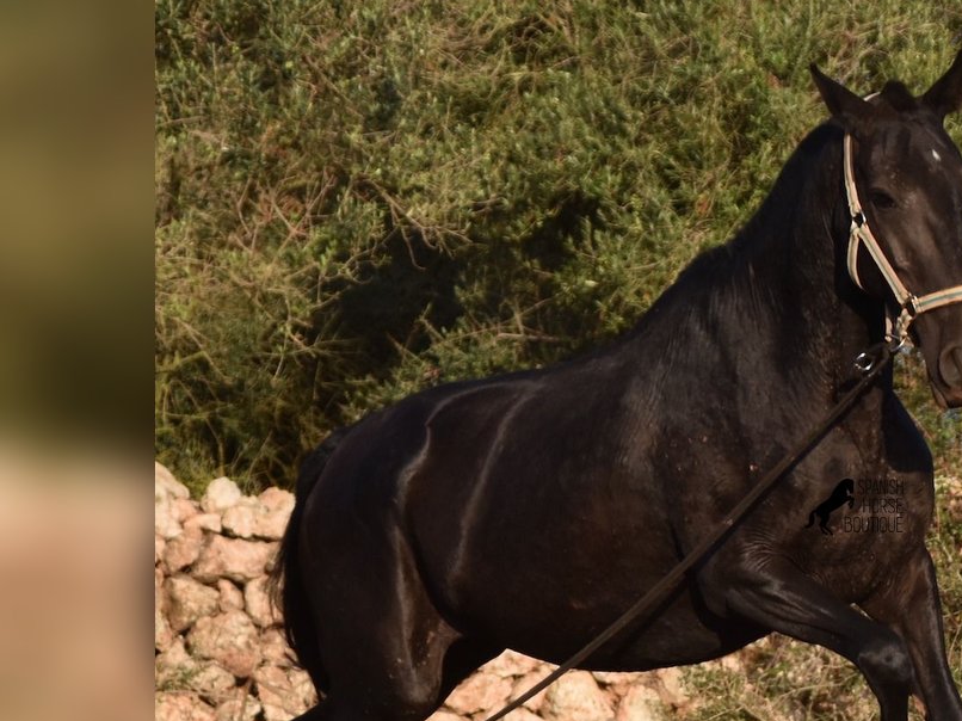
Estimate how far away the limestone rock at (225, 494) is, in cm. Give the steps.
Endpoints: (203, 507), (239, 488)
Actual size ≈ 29.4 cm
Size in pixels = sqrt((239 - 203)^2 + (507 - 488)^2) = 41 px
Focal length ≈ 3080 px
Distance = focal length * actual size / size in pixels = 3080 * 29.4 / 41 = 2208.6 cm
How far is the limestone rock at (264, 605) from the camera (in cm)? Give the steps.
Endpoints: (252, 579), (268, 628)
Actual size ≈ 35.7 cm
Size in pixels = sqrt((268 - 252)^2 + (628 - 579)^2) = 52 px
Distance = focal length * actual size / size in pixels = 3080 * 35.7 / 52 = 2114.5 cm
